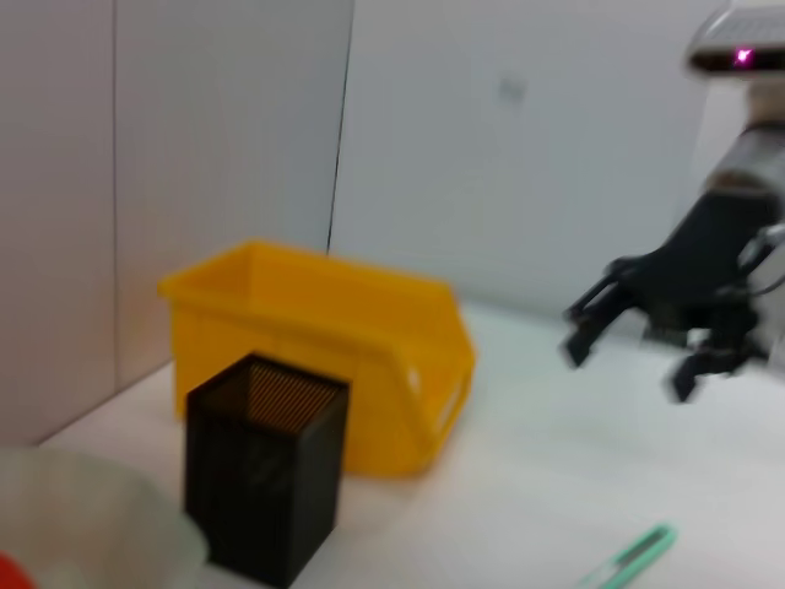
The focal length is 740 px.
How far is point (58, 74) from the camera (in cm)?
48.0
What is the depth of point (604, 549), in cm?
50.1
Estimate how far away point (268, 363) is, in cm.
47.2
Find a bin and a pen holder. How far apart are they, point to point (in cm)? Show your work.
Bin: pixel (320, 330), depth ≈ 50.2 cm
Pen holder: pixel (265, 468), depth ≈ 40.8 cm
Gap across the image ≈ 7.4 cm
Depth gap = 50.2 - 40.8 = 9.4 cm
Total distance = sqrt(gap across the image^2 + depth gap^2) = sqrt(7.4^2 + 9.4^2) = 12.0 cm
